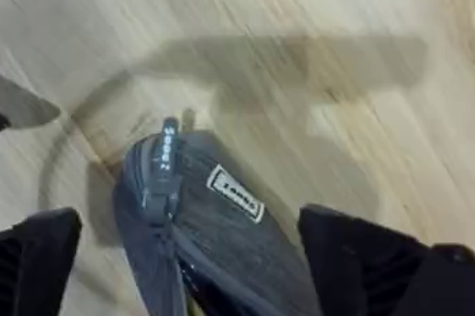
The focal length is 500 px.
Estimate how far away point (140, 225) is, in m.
0.278
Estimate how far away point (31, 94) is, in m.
0.319
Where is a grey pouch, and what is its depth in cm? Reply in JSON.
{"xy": [193, 219], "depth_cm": 24.7}
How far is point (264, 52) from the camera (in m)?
0.307
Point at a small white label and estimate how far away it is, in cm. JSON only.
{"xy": [223, 184], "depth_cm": 28.0}
